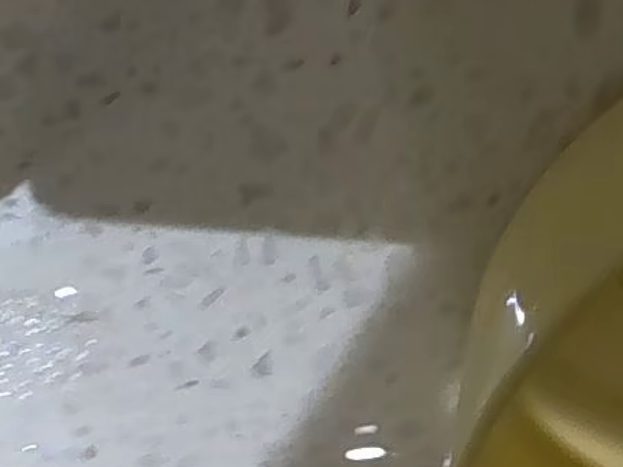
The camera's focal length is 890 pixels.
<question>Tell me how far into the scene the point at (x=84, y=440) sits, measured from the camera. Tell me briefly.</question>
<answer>It's 15.4 centimeters away.</answer>
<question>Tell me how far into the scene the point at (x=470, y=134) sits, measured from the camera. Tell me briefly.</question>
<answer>It's 13.0 centimeters away.</answer>
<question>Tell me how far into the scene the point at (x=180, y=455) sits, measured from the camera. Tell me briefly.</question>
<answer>It's 15.7 centimeters away.</answer>
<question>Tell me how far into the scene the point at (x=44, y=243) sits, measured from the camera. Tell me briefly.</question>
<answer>It's 13.4 centimeters away.</answer>
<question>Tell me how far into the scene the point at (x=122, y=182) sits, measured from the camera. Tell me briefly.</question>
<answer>It's 13.0 centimeters away.</answer>
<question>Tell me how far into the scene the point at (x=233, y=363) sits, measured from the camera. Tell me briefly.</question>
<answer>It's 14.7 centimeters away.</answer>
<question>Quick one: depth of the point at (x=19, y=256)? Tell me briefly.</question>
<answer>The point at (x=19, y=256) sits about 13.5 centimeters away.</answer>
